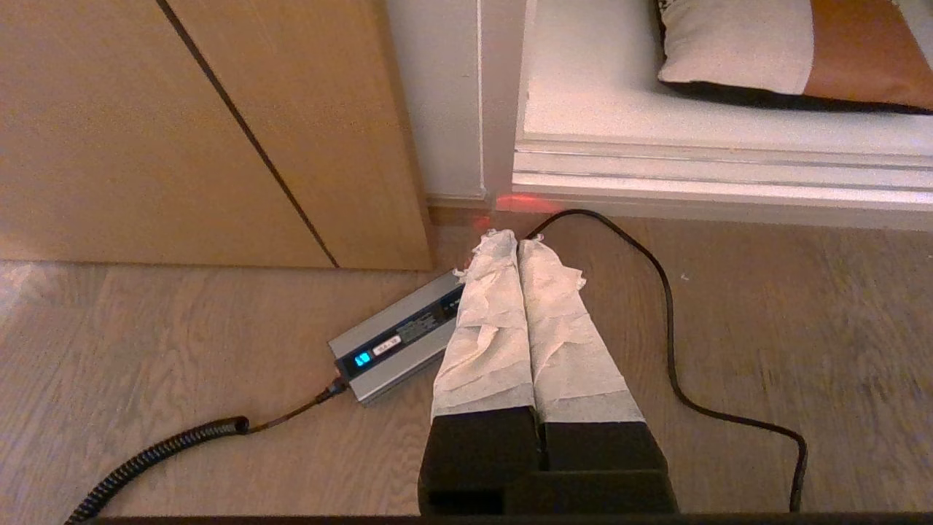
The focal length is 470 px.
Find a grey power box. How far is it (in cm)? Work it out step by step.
Position in the image: (396, 341)
Endpoints: (388, 307), (423, 366)
Size in the image = sqrt((423 - 388)^2 + (366 - 307)^2) = 69 px
True size ≈ 10.4 cm
Distance = focal length * true size / size in the image = 470 * 10.4 / 69 = 70.8 cm
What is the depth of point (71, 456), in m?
0.699
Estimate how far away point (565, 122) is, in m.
0.824
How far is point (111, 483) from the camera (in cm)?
66.2
